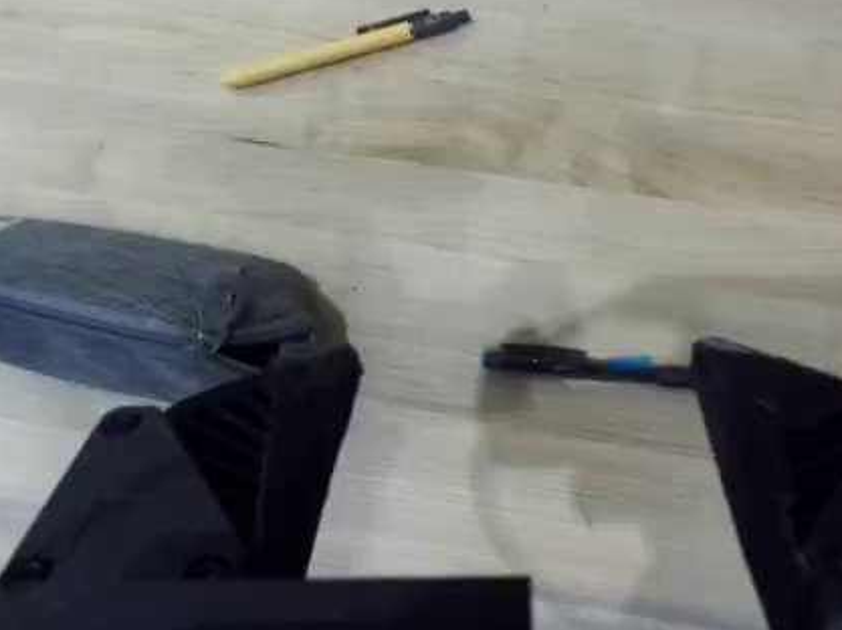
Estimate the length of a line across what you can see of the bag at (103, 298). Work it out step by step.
Physical size ≈ 8.2 cm
Endpoints: (86, 384), (117, 230)
Apparent size = sqrt((117 - 86)^2 + (384 - 230)^2) = 157 px
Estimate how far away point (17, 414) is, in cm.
43.1
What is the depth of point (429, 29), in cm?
40.9
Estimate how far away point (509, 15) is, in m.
0.41
